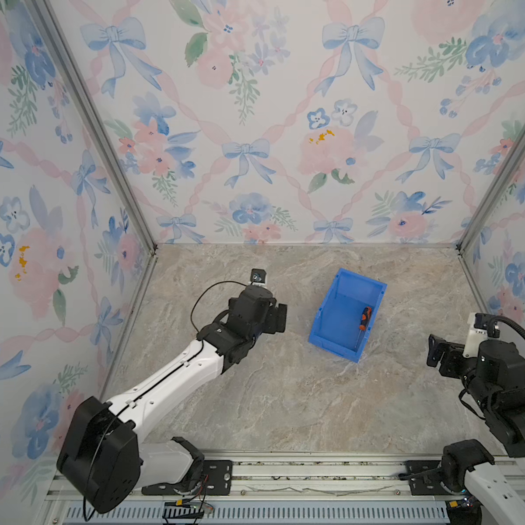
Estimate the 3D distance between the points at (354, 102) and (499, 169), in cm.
50.8
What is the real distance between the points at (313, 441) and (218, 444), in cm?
23.4
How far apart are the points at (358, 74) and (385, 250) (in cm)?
59.2
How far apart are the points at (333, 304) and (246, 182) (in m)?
0.485
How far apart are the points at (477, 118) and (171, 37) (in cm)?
81.4
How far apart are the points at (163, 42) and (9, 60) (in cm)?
31.0
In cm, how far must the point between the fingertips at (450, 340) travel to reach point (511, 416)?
25.2
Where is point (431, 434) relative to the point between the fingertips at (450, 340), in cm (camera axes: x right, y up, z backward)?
-1.2, -24.9, -7.3
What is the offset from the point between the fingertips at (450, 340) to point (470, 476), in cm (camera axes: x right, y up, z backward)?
-1.9, -24.3, 11.5
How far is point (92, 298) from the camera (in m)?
0.901
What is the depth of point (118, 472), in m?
0.410
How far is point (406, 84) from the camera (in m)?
0.837
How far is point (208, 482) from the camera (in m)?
0.748
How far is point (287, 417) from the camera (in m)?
0.847
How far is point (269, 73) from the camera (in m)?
0.824
